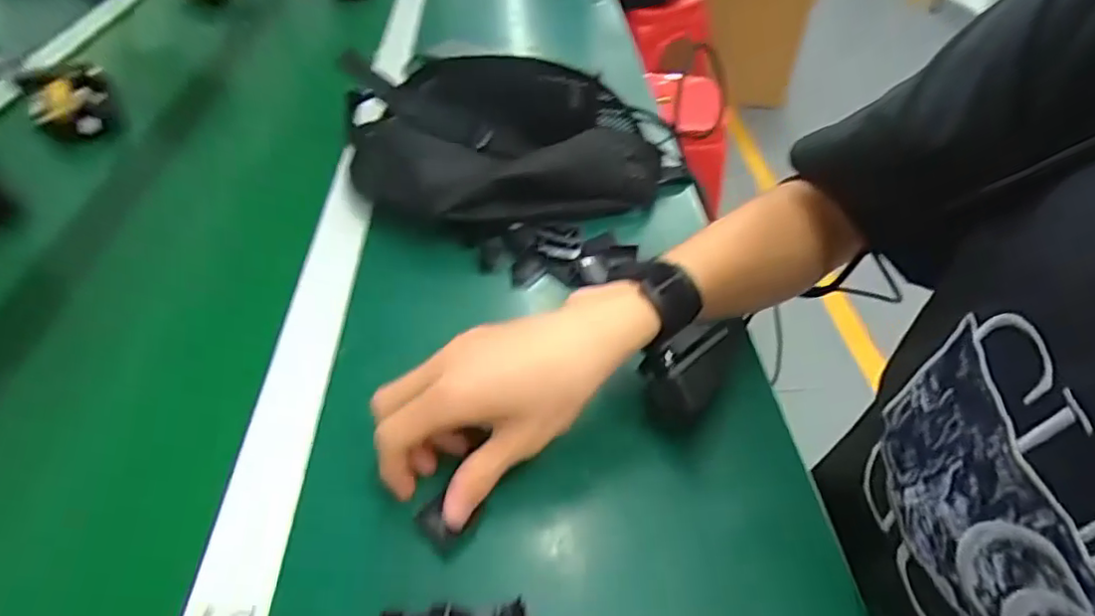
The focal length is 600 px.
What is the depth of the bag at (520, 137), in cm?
56.3
